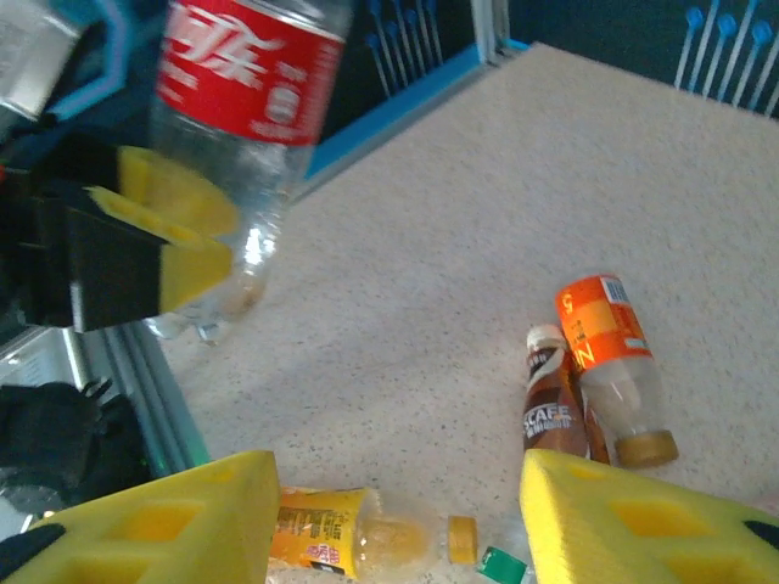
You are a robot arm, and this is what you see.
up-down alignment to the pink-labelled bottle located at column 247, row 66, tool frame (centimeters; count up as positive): 7.1
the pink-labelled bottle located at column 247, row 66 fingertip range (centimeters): 15.8
